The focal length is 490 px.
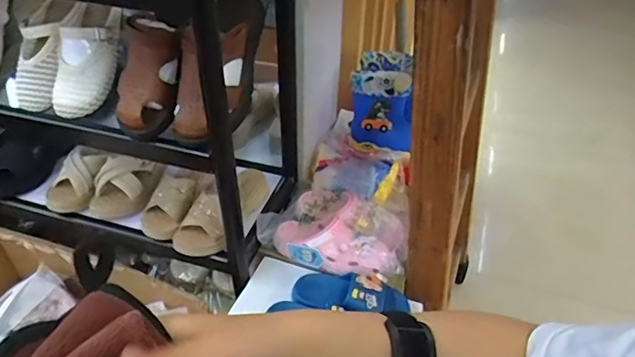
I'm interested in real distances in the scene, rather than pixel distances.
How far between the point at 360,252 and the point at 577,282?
131.5 centimetres

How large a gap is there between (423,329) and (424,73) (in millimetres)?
438

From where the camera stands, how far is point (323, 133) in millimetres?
1304

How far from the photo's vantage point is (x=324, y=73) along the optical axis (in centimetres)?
126.0

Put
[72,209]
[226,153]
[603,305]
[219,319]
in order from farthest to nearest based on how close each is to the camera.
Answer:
1. [603,305]
2. [72,209]
3. [226,153]
4. [219,319]

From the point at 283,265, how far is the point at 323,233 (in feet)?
0.355

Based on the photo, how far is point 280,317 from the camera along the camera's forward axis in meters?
0.324

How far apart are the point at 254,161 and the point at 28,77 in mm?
499

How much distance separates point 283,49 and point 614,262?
1.531 meters

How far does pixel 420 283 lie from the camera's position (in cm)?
95.1

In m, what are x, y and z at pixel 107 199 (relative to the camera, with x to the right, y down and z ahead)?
(-0.436, 0.043, 1.032)

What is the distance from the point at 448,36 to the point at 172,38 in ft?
1.366

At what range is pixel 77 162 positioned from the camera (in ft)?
3.383

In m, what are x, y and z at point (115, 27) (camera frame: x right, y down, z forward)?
(-0.347, -0.260, 0.861)

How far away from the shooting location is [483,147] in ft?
8.195

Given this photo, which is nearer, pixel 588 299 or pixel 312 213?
pixel 312 213

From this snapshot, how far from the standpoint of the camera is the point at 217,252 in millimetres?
955

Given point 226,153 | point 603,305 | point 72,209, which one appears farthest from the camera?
point 603,305

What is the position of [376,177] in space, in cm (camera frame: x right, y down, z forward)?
(13.2, -0.2, 109.8)

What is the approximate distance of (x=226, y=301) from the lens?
111.5 cm

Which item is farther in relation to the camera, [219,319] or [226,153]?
[226,153]

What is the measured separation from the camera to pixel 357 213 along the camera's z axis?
999 millimetres

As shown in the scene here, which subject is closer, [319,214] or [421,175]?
[421,175]
